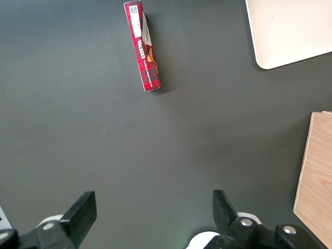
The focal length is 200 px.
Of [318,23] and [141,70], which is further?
[318,23]

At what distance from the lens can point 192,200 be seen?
0.69 metres

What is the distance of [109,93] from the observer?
0.62m

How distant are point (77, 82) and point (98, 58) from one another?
99mm

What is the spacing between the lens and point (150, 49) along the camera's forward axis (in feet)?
1.82

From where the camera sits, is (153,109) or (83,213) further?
(153,109)

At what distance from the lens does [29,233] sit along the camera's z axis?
0.10 meters

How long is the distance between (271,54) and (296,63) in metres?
0.08

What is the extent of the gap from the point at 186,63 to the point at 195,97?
0.10m

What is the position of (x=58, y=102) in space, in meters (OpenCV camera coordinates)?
(-0.341, -0.077, 0.625)

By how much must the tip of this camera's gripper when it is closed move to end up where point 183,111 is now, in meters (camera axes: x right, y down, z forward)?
(0.060, -0.103, 0.461)

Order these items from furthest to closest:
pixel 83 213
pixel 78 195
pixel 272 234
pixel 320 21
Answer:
pixel 78 195 → pixel 320 21 → pixel 83 213 → pixel 272 234

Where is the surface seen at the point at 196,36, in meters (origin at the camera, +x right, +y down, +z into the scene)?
(0.085, -0.261, 0.578)

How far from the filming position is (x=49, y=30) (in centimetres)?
58.0

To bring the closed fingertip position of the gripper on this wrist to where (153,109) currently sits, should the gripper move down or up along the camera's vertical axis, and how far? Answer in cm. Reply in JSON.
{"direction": "up", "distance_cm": 10.7}

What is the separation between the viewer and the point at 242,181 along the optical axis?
0.67m

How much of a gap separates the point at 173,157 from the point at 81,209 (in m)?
0.54

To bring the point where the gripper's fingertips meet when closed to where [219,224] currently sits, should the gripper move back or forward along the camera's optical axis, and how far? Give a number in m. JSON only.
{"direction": "back", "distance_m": 0.036}

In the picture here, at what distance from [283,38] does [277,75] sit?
0.10 metres

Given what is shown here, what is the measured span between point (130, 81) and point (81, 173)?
350mm

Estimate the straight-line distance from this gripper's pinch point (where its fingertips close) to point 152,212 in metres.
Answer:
0.60

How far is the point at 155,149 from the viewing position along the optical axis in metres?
0.65

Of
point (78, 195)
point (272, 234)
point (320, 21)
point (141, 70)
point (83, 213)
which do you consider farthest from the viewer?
point (78, 195)

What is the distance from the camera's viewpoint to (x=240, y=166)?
0.66 metres

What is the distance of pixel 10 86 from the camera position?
0.62 metres

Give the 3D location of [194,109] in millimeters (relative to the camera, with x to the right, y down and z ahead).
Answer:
(84, -54, 623)

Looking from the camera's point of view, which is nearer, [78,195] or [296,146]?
[296,146]
